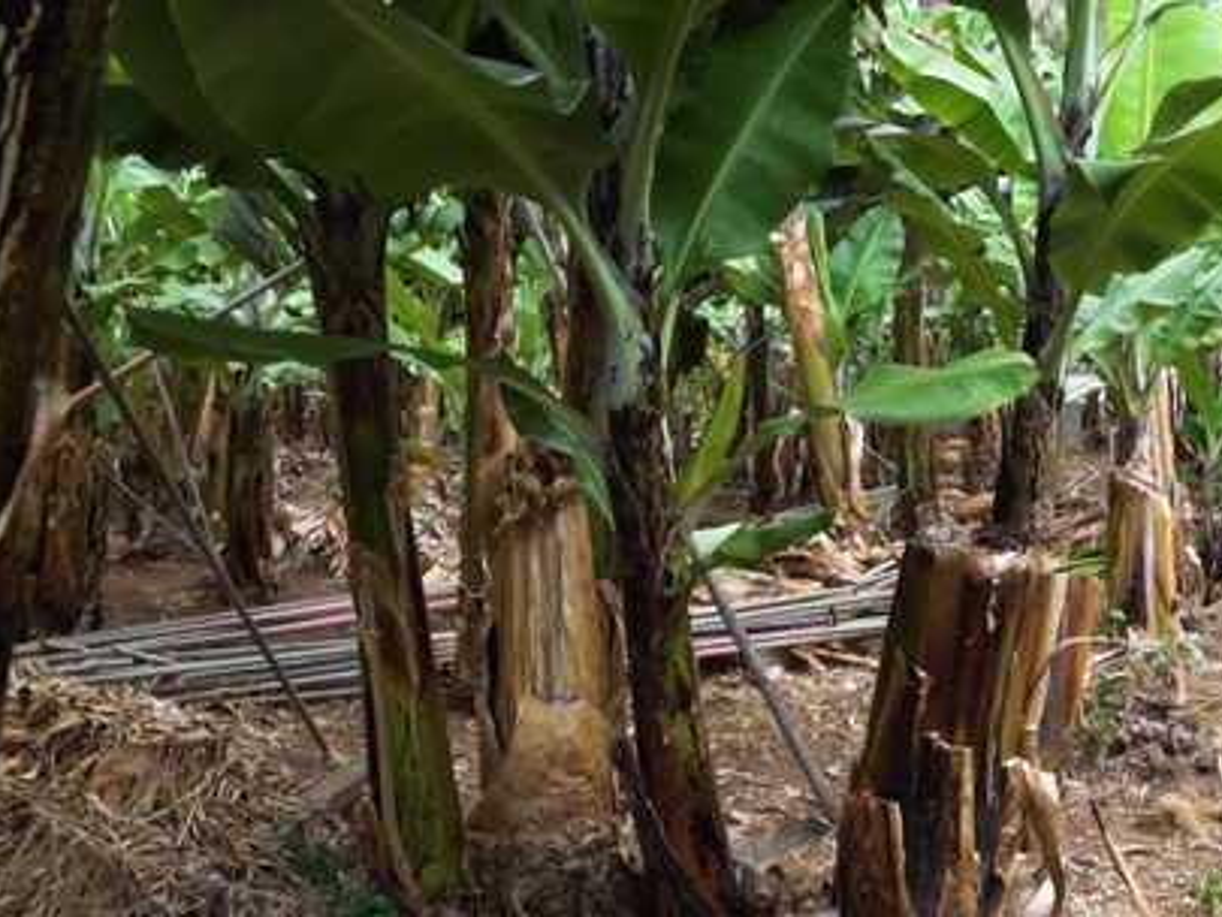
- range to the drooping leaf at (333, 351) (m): 4.24
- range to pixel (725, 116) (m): 4.49
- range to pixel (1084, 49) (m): 5.35
